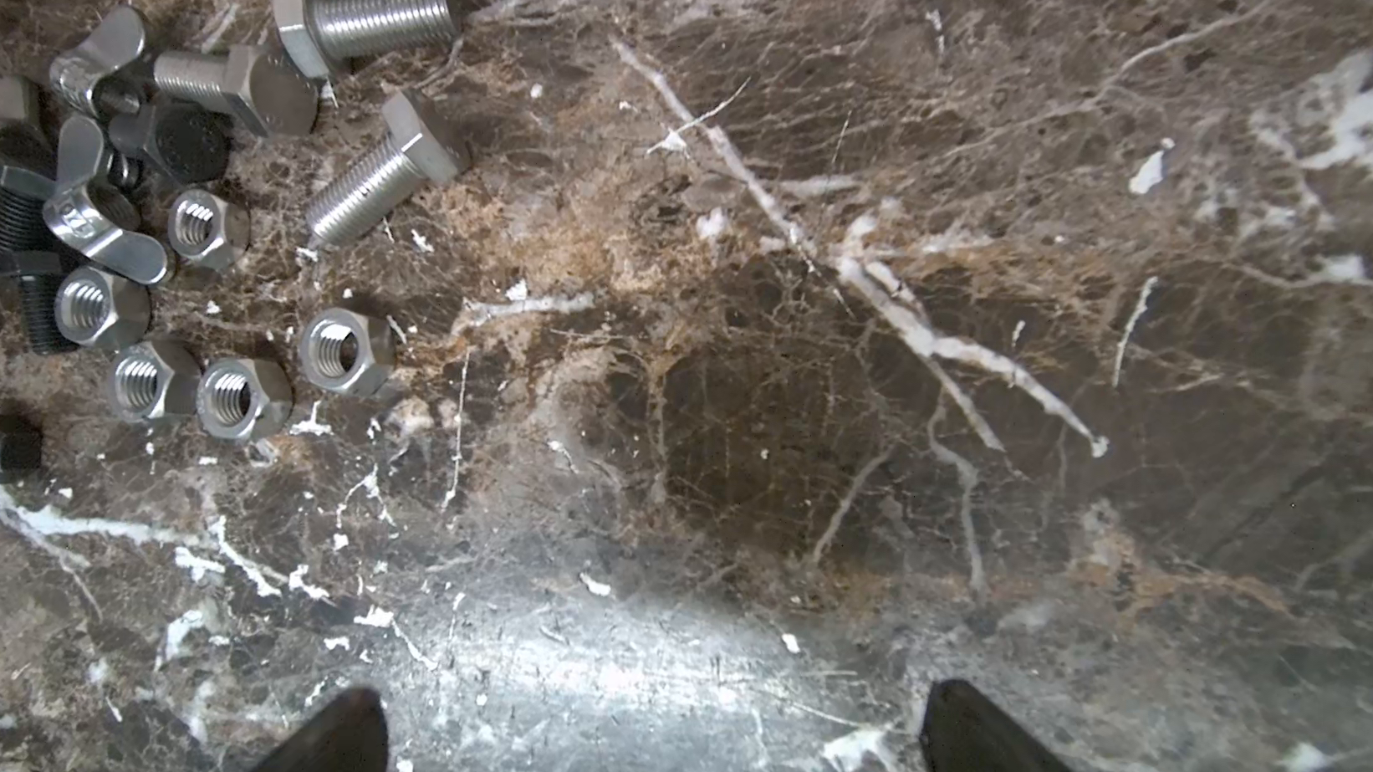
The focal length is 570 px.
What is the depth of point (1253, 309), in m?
0.142
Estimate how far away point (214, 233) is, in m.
0.183
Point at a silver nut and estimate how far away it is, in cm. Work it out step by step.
Position in the image: (242, 396)
Edge pixels: (196, 399), (292, 399)
Size in the image = 292 - 196 = 96 px
True size ≈ 2.9 cm
Distance from the camera = focal length · true size / size in the image = 570 · 2.9 / 96 = 17.2 cm
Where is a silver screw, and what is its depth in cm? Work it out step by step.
Position in the image: (332, 27)
Edge pixels: (278, 28), (457, 28)
Size in the image = 457 - 278 = 179 px
True size ≈ 5.1 cm
Distance from the camera = focal length · true size / size in the image = 570 · 5.1 / 179 = 16.2 cm
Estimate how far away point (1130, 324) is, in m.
0.146
